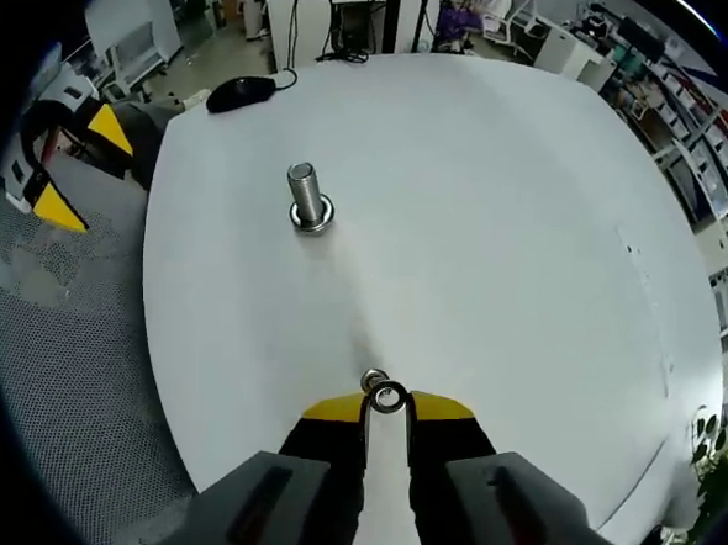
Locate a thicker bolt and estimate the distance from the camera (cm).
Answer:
(306, 196), 17.7 cm

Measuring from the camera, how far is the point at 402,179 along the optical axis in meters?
0.244

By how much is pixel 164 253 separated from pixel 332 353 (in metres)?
0.206

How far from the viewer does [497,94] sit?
32.4 centimetres

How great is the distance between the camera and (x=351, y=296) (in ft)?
0.669

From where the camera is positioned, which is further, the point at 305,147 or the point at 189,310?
the point at 305,147

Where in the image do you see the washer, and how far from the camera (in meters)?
(388,397), 0.129 meters

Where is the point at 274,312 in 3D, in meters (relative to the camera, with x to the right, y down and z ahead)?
(-0.072, 0.032, 0.198)

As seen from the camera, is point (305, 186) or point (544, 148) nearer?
point (305, 186)

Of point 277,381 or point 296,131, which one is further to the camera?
point 296,131

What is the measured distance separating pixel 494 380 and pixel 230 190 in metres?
0.309

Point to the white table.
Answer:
(484, 220)

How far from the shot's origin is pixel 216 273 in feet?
0.684

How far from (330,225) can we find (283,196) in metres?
0.059

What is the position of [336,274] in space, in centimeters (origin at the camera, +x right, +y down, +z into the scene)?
(-2.2, 0.1, 21.0)

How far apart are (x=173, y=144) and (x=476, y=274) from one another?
1.423ft

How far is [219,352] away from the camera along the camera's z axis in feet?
0.608

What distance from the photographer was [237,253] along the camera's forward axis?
215 millimetres

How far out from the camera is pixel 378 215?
0.229m

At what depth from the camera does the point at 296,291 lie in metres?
0.204
